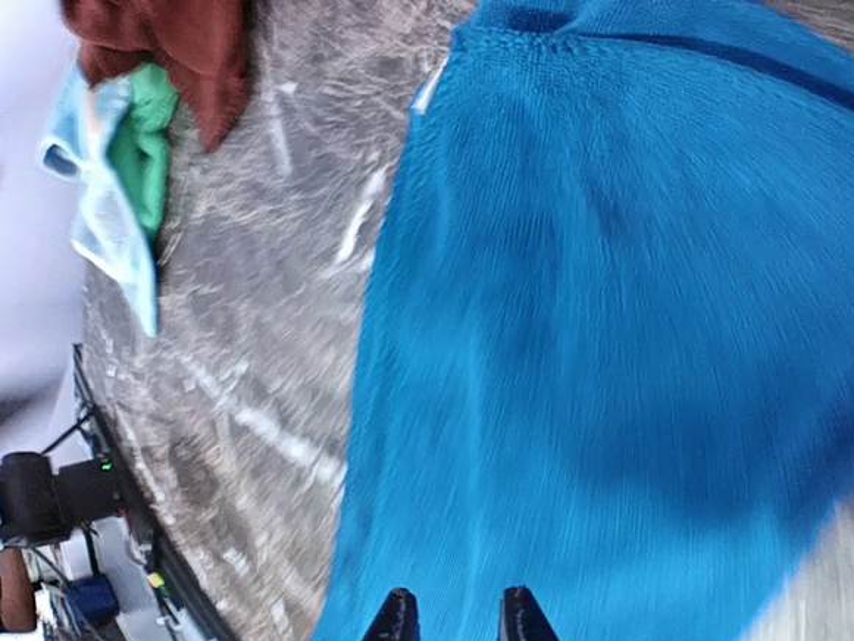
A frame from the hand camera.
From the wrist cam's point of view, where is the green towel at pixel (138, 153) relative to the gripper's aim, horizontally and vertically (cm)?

left by 21.7, up by 9.1

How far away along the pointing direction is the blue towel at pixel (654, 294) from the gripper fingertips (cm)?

5.2

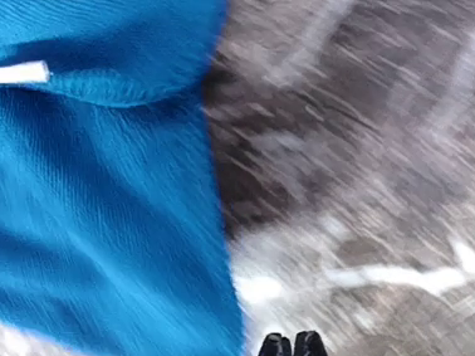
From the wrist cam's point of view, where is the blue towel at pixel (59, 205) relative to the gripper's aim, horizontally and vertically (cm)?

left by 7.3, up by 1.4

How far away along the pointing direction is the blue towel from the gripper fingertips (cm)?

3.7

